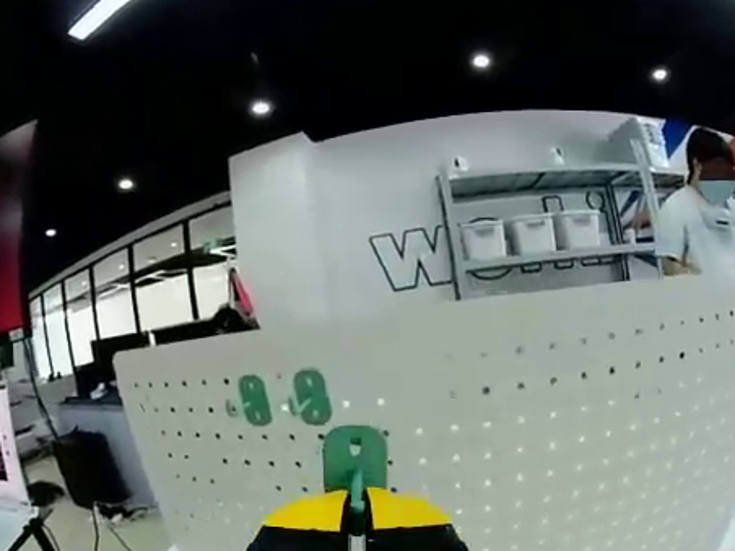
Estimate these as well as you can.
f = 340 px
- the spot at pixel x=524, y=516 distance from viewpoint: 20.8 centimeters
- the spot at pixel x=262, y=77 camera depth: 237.6 centimeters
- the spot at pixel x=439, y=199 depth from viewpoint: 264.2 centimeters
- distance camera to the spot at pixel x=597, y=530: 19.1 centimeters
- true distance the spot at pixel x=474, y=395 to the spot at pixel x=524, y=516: 12.2 centimeters
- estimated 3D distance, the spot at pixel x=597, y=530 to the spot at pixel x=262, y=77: 305.2 centimeters
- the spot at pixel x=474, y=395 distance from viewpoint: 22.3 centimeters
